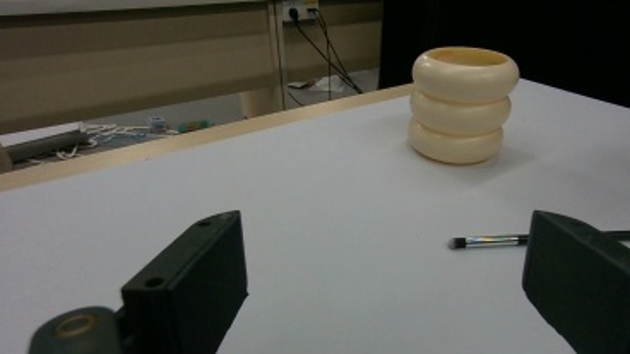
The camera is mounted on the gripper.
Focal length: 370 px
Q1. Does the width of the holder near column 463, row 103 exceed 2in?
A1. yes

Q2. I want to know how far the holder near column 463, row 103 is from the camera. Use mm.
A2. Maybe 350mm.

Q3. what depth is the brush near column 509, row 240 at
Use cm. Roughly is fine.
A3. About 29cm.

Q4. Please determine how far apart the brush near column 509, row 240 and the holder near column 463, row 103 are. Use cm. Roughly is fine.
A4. Just about 14cm.

